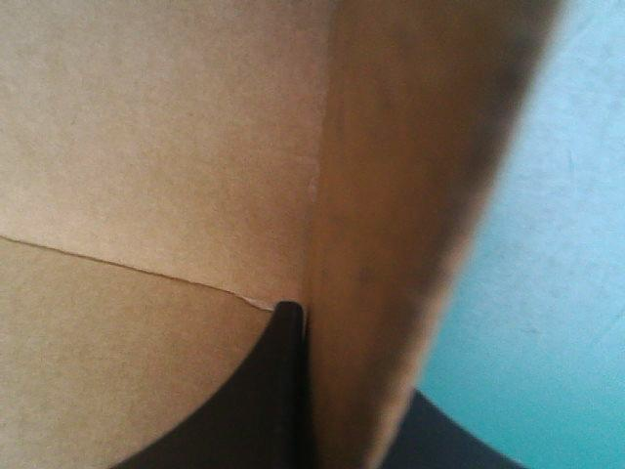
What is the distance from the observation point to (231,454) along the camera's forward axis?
61mm

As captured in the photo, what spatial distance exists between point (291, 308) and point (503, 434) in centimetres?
12.8

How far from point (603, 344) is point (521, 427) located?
0.04 m

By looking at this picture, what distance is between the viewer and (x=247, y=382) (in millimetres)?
82

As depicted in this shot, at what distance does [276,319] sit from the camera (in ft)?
0.35

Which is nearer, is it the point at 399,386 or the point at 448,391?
the point at 399,386

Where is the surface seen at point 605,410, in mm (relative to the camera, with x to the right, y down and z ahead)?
(111, 75, 183)

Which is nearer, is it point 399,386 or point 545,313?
point 399,386

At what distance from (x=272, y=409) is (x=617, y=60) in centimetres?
16.1

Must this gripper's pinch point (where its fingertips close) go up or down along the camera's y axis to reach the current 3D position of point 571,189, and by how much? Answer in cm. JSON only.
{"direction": "up", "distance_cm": 4.0}

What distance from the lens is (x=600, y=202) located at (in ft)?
0.56

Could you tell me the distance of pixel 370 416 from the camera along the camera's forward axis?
0.07 metres

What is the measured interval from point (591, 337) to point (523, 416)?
4.0 centimetres

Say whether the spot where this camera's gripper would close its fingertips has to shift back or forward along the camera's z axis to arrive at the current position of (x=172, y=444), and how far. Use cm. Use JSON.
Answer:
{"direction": "back", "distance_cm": 5.9}

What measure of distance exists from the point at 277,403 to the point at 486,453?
31 millimetres

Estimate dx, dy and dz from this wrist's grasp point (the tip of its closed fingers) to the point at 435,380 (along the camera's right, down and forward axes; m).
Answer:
(0.046, 0.033, 0.065)

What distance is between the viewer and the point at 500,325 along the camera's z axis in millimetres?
180

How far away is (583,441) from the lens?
186mm

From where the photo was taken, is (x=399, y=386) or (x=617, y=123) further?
(x=617, y=123)

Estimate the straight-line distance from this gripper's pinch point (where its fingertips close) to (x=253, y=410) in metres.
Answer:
0.05

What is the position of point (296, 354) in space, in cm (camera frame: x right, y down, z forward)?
(-0.3, 2.8, 9.3)

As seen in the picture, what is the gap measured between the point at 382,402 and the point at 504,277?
114 mm

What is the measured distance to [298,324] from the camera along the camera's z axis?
105 millimetres

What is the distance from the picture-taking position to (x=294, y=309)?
114 millimetres

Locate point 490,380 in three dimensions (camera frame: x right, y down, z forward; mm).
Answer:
(68, 64, 186)
